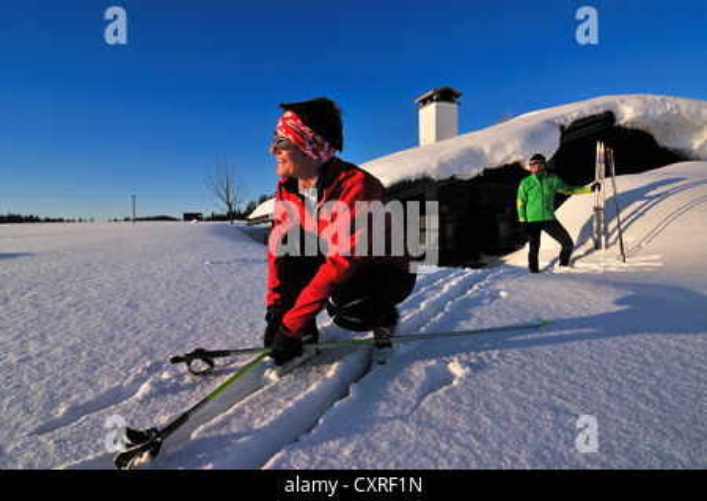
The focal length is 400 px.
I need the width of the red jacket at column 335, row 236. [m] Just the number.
0.46
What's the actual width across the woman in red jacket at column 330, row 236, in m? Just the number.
0.45
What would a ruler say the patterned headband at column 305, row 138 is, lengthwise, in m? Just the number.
0.22
